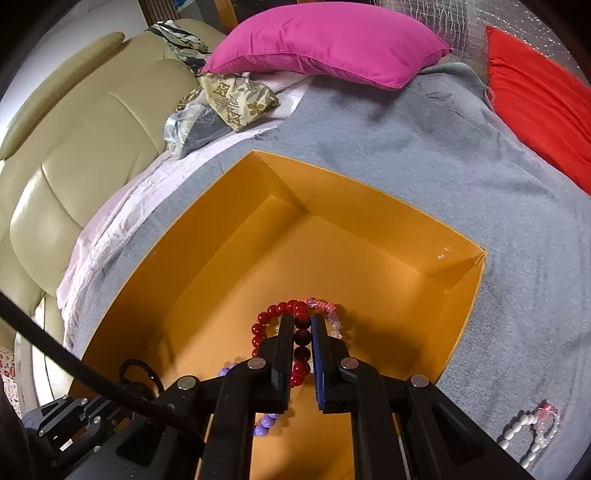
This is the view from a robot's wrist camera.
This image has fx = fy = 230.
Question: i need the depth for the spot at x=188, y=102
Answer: 355 millimetres.

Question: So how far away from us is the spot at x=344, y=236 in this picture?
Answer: 191 millimetres.

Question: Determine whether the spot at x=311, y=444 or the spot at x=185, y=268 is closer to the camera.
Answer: The spot at x=311, y=444.

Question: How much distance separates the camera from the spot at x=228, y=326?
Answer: 170 millimetres.

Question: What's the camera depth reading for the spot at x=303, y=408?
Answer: 131 millimetres.

